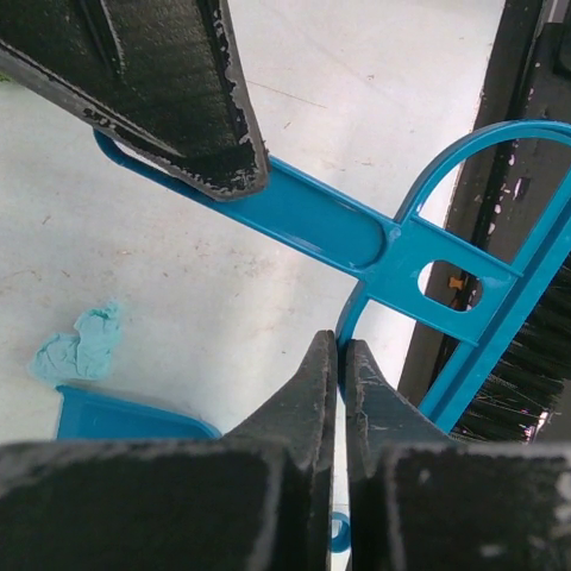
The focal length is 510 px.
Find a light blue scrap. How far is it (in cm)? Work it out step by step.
Position in the image: (73, 357)
Edges: (45, 381), (119, 327)
Span in pixels = √((119 − 45)² + (381 − 327)²) = 92 px
Real span ≈ 5.2 cm
Depth = focal length × real span ÷ span in pixels = 510 × 5.2 ÷ 92 = 28.8 cm
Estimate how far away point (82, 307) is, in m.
0.318
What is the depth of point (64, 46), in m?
0.092
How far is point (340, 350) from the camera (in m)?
0.133
